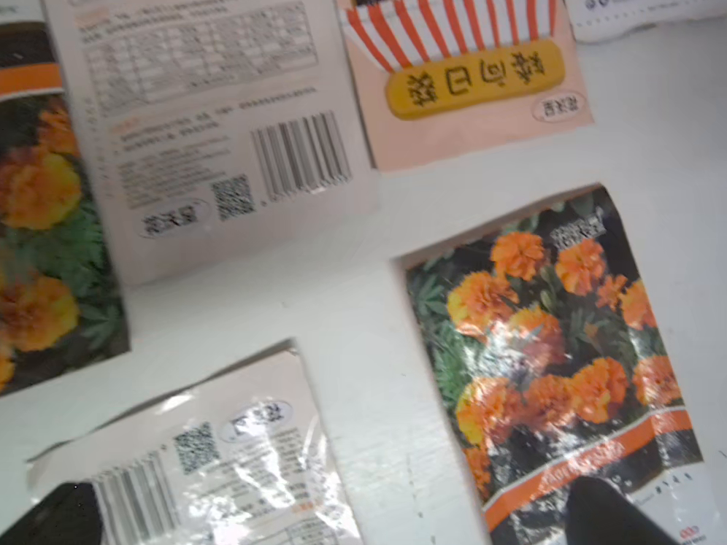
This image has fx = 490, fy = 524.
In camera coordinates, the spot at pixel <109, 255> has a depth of 19 cm.
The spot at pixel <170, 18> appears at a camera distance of 19 cm.
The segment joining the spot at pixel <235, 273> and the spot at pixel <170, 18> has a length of 10 cm.
